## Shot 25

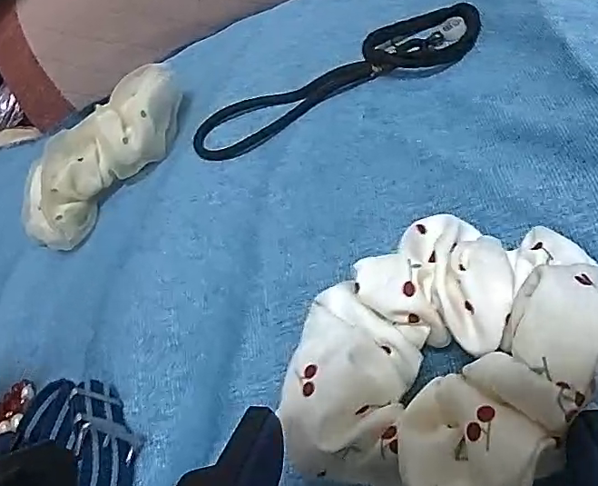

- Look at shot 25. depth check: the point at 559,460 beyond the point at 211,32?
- Nope.
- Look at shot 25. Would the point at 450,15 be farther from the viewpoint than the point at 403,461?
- Yep.
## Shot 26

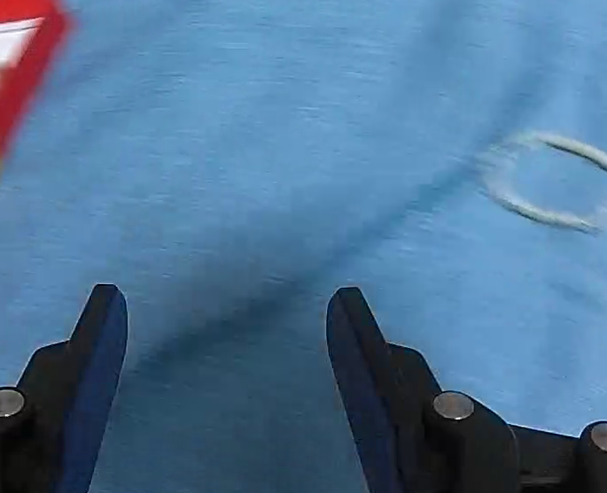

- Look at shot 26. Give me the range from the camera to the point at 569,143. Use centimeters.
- 22 cm or so.
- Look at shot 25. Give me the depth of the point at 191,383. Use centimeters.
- The point at 191,383 sits about 20 cm away.
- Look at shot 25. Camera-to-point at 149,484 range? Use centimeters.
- Depth: 18 cm.
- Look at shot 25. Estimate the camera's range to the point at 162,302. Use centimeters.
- Approximately 23 cm.
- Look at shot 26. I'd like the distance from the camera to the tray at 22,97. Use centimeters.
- 26 cm, roughly.
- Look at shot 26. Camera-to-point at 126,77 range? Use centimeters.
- Roughly 27 cm.
